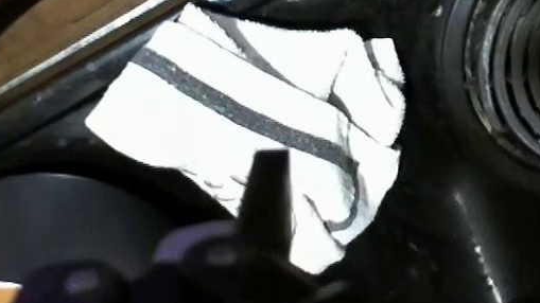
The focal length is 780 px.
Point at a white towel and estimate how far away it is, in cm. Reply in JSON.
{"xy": [236, 88], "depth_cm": 45.9}
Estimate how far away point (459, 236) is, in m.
0.591
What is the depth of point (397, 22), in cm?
51.6
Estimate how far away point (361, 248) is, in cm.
59.0
